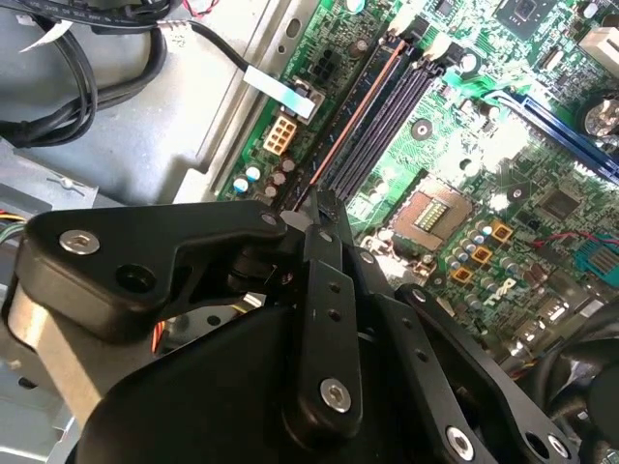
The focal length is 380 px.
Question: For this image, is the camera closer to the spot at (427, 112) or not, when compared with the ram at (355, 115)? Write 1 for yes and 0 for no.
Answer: 0

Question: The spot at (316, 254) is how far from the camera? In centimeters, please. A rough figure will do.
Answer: 11 cm, roughly.

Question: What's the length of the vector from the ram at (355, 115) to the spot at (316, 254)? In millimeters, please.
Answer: The distance is about 84 mm.

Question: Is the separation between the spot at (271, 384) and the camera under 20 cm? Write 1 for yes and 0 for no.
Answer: 1

